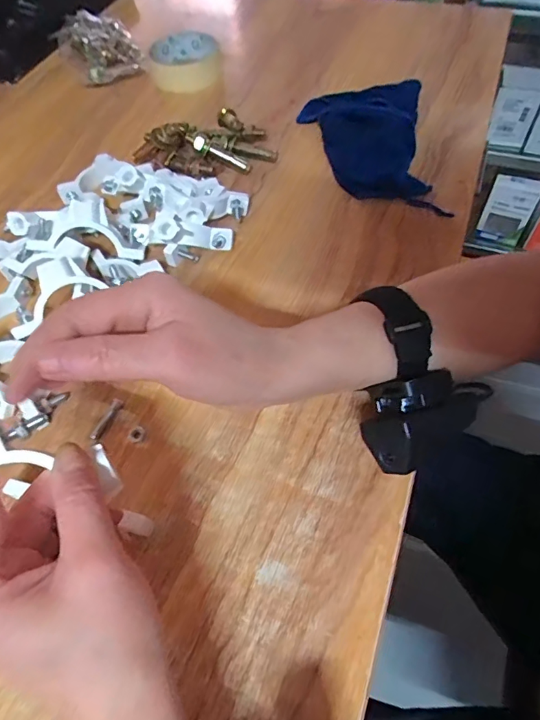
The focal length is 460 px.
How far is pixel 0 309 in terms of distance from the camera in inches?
13.93

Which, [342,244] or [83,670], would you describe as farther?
[342,244]

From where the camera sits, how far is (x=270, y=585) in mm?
255

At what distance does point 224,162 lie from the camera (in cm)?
43.3

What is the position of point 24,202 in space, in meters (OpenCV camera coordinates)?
(-0.244, -0.158, 0.450)

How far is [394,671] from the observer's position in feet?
2.850

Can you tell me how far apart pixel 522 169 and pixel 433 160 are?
50.6cm

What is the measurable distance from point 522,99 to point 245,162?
560 mm

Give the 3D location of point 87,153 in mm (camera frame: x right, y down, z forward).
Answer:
(-193, -220, 477)

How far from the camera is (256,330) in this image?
0.728 ft

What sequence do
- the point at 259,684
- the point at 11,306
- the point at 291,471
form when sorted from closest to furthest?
the point at 259,684, the point at 291,471, the point at 11,306

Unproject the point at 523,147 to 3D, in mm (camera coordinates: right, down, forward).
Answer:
(435, -366, 773)

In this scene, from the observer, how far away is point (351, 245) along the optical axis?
38.3 cm

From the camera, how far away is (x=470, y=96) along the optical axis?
18.32 inches

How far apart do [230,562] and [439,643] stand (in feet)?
2.631

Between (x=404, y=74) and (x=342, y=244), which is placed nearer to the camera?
(x=342, y=244)

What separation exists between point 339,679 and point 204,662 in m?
0.067

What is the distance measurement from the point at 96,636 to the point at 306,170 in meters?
0.393

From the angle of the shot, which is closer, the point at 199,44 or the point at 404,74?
the point at 199,44

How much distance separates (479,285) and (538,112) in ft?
2.099

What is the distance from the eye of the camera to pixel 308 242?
385 millimetres

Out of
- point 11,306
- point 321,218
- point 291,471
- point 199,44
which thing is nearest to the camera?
point 291,471

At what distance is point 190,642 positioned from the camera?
9.56 inches
